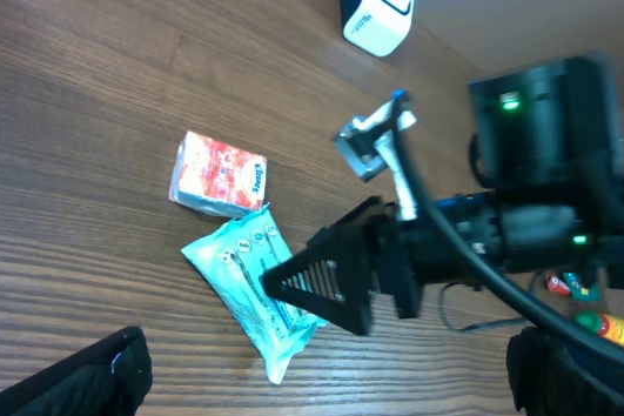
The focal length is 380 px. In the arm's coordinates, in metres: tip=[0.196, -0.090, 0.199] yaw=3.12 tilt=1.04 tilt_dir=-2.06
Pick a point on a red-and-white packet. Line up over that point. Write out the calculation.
Red-and-white packet: pixel (217, 187)
Going straight down, the gripper lands at: (134, 365)
Offset right in the picture: about 0.029 m
Offset up in the picture: about 0.133 m
Picture right, in the arm's axes = (cos(yaw), sin(yaw)) = (cos(3.12), sin(3.12)) = (-1.000, 0.022)
Picture up, in the arm's axes = (-sin(yaw), cos(yaw)) = (-0.022, -1.000)
Move = offset right * picture right + offset up * picture up = 0.029 * (-1.000, 0.022) + 0.133 * (-0.022, -1.000) = (-0.032, -0.132) m
New position = tip + move = (0.196, -0.090) + (-0.032, -0.132) = (0.164, -0.222) m
Distance to move = sqrt((-0.032)^2 + (-0.132)^2) = 0.136 m
Lined up already (within 0.02 m)? 0.136 >= 0.02, so no
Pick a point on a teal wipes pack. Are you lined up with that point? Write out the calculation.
Teal wipes pack: pixel (243, 248)
Going straight down, the gripper lands at: (134, 365)
Offset right in the picture: about 0.056 m
Offset up in the picture: about 0.086 m
Picture right, in the arm's axes = (cos(yaw), sin(yaw)) = (cos(3.12), sin(3.12)) = (-1.000, 0.022)
Picture up, in the arm's axes = (-sin(yaw), cos(yaw)) = (-0.022, -1.000)
Move = offset right * picture right + offset up * picture up = 0.056 * (-1.000, 0.022) + 0.086 * (-0.022, -1.000) = (-0.058, -0.085) m
New position = tip + move = (0.196, -0.090) + (-0.058, -0.085) = (0.138, -0.175) m
Distance to move = sqrt((-0.058)^2 + (-0.085)^2) = 0.103 m
Lined up (within 0.02 m)? 0.103 >= 0.02, so no
